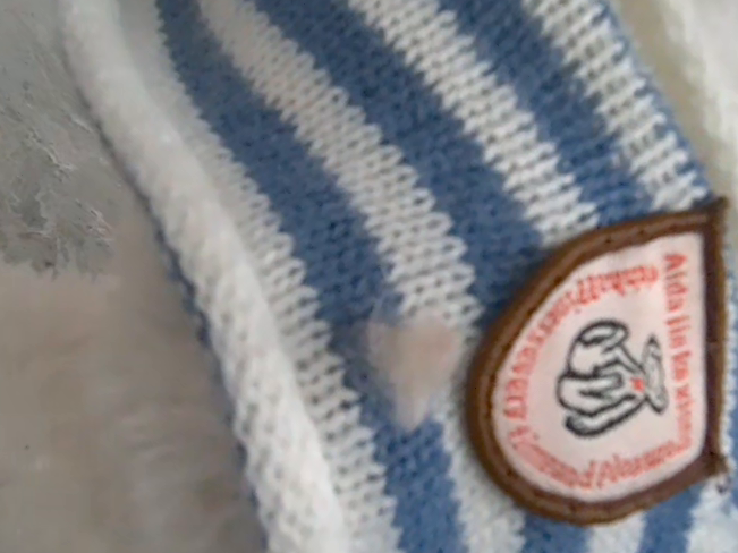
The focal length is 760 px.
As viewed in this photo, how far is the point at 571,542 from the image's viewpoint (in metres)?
0.088

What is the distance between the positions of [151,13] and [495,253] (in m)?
0.053

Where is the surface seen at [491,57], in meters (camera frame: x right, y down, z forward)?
(0.013, -0.022, 0.082)

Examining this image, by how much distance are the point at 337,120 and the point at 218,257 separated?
20 millimetres

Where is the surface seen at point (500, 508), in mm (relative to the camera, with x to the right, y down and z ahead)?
(14, 24, 84)

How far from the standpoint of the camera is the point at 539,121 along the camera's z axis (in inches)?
3.20

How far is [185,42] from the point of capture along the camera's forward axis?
9.2 cm

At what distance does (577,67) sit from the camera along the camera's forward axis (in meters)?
0.082

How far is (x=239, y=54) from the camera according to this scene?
8.8 centimetres

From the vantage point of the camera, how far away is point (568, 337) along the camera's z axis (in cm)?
7.9

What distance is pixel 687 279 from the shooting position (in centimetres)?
8.5

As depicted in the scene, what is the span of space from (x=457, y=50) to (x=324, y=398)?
37mm

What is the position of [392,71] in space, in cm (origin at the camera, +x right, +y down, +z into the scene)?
(0.2, -2.0, 8.3)

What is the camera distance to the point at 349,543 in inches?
2.95

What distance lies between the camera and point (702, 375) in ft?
0.290

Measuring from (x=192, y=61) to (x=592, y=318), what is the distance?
5.3 centimetres
